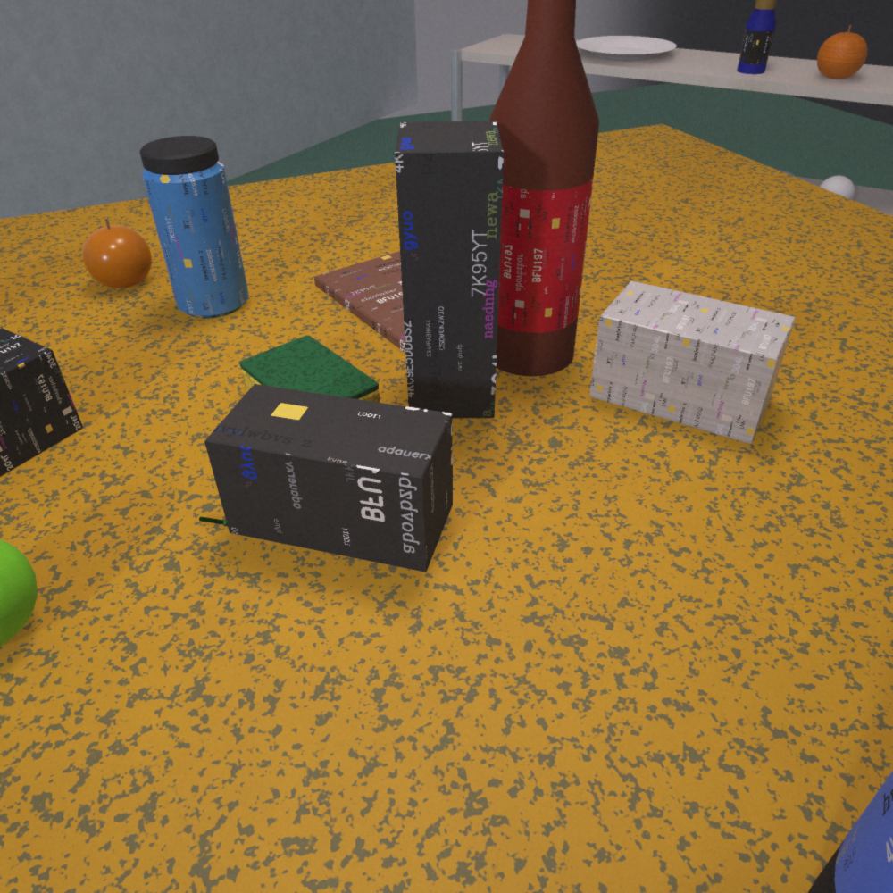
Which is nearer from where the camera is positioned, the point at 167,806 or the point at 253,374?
the point at 167,806

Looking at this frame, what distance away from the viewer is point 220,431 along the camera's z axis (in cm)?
41.6

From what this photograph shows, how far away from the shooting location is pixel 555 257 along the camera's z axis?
531 millimetres

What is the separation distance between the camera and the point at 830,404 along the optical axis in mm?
557

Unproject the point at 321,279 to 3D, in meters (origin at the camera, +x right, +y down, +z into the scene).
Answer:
(-0.123, -0.164, 0.717)

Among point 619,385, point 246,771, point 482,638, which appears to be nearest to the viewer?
point 246,771

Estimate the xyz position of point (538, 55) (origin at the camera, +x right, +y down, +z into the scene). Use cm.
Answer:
(5.9, -24.9, 46.7)

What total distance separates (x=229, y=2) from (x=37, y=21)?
3.372ft

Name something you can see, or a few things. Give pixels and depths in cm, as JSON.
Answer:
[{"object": "box", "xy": [450, 262], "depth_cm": 47.1}]

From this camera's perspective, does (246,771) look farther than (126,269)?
No

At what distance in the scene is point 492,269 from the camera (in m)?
0.474

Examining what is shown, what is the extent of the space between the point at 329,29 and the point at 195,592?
4.506 meters

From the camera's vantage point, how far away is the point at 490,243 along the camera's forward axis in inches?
18.22

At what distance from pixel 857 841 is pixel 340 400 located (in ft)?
1.056

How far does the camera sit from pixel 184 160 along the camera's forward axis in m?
0.588

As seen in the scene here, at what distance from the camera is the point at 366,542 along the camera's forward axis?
42.5cm

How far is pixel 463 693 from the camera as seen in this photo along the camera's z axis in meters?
0.365

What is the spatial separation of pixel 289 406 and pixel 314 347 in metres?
0.153
